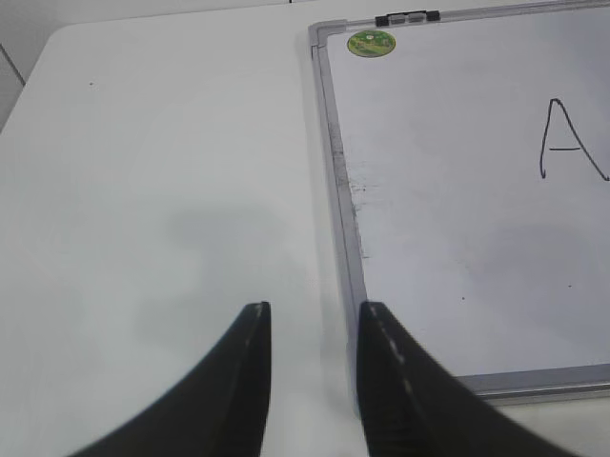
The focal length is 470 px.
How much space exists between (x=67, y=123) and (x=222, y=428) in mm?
513

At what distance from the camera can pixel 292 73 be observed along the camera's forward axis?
52.9 cm

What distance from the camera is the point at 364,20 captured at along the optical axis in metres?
0.573

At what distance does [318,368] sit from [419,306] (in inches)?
3.35

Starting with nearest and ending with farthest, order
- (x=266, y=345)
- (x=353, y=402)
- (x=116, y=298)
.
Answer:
(x=266, y=345) → (x=353, y=402) → (x=116, y=298)

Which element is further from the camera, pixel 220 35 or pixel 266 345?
pixel 220 35

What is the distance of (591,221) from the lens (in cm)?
37.2

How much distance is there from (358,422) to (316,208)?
176 mm

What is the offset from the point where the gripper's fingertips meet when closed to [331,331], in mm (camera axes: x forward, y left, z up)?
(212, -16, -49)

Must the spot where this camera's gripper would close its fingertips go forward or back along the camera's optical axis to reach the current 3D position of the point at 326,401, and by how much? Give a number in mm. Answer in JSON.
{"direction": "forward", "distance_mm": 183}

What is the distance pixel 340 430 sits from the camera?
11.46 inches

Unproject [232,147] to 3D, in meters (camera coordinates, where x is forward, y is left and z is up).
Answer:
(0.462, 0.072, 0.065)

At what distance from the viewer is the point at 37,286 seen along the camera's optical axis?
0.374m

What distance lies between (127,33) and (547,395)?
1.972ft

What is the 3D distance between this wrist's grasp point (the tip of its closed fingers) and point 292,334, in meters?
0.219

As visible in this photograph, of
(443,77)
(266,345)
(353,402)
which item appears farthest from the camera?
(443,77)

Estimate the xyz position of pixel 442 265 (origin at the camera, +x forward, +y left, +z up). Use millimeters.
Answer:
(357, -104, -40)

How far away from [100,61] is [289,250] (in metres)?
0.373

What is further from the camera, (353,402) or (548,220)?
(548,220)

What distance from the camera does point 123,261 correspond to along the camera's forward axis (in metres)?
0.384

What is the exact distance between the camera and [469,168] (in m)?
0.415

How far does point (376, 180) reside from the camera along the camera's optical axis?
16.38 inches

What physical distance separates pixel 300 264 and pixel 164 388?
0.131 meters

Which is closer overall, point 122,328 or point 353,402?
point 353,402

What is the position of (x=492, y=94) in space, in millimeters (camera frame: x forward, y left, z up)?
(475, -188, 119)

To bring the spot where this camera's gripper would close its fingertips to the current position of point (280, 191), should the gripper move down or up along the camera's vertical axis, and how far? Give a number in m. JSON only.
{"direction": "up", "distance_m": 0.054}

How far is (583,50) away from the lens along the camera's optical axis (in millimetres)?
509
